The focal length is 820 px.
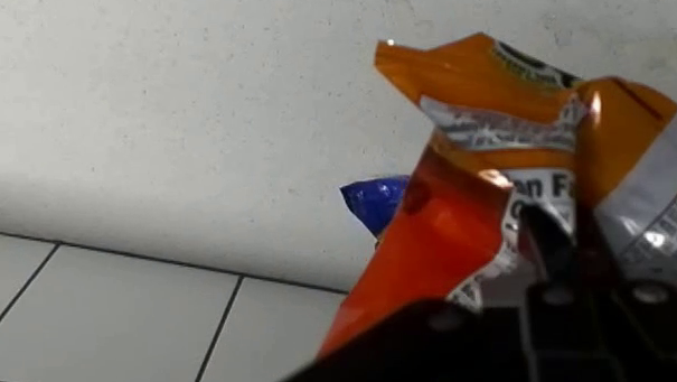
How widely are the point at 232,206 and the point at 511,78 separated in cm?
70.9

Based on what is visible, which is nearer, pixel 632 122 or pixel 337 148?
pixel 632 122

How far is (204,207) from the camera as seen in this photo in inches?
34.30

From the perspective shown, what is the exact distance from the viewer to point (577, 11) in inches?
27.56

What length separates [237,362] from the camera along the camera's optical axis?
0.783 m

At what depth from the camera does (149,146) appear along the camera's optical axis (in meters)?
0.842

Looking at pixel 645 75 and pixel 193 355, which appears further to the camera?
pixel 193 355

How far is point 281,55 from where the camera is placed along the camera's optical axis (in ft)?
2.519

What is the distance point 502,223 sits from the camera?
16.1 centimetres

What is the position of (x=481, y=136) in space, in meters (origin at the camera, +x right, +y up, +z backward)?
(0.030, 0.011, -0.168)

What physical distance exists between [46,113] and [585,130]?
758 millimetres

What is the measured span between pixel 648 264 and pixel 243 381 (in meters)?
0.646

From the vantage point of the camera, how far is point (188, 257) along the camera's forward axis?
908 millimetres

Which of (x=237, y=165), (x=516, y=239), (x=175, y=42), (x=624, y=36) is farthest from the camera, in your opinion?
(x=237, y=165)

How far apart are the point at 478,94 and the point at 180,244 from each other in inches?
29.89

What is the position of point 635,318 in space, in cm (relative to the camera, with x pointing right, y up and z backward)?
(4.3, -1.9, -11.6)

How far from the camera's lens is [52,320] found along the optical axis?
81.1 cm
